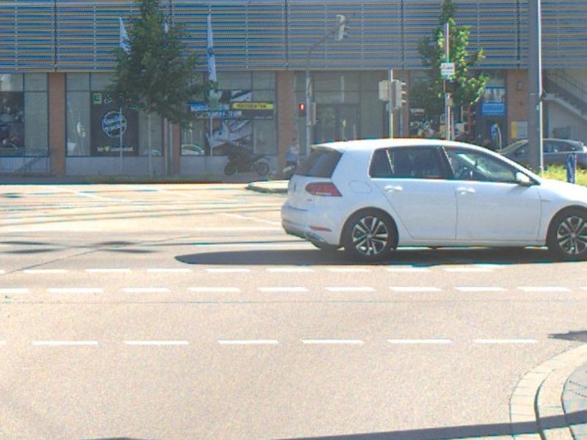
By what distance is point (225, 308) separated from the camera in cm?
1205

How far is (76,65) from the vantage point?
61.5 metres

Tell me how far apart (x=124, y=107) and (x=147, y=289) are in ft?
164

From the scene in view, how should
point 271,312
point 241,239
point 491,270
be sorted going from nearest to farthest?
point 271,312, point 491,270, point 241,239

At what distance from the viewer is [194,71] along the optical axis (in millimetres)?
52805

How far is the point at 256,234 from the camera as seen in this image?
20.1 metres

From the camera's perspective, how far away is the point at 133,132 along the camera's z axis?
62.6m

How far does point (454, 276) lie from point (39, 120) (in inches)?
1942

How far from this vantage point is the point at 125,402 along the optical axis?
791cm

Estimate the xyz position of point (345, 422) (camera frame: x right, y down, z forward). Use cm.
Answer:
(28, 106, 758)

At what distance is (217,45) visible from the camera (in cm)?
6215

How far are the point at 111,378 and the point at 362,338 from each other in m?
2.71

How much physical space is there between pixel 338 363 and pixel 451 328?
6.76ft

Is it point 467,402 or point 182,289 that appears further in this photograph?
point 182,289

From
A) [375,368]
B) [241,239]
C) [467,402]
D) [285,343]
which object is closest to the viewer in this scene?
[467,402]

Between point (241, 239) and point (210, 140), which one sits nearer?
point (241, 239)

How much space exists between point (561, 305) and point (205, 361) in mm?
4573

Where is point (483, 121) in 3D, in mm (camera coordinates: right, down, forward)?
(8788, -4450, 64254)

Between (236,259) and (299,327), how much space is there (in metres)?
5.19

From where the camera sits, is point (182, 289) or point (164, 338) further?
point (182, 289)

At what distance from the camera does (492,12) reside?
63.4 metres

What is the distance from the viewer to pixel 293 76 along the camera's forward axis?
63293 mm

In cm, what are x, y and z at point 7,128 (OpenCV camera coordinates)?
(-1340, -406, 6194)
